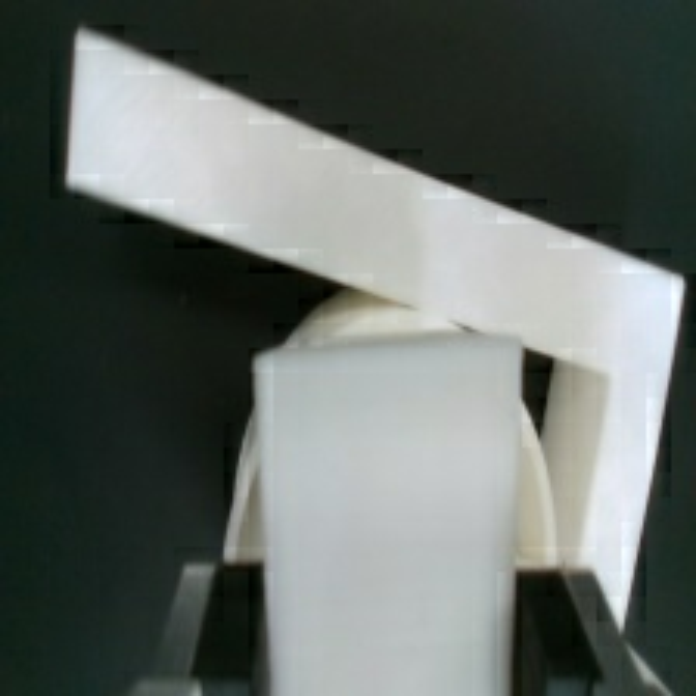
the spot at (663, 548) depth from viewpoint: 0.193m
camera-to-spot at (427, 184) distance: 0.131m
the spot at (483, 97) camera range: 0.161m
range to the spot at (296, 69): 0.152m
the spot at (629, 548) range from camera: 0.155m
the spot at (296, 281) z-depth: 0.160m
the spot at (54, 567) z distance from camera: 0.161m
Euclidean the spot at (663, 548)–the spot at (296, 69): 0.172m
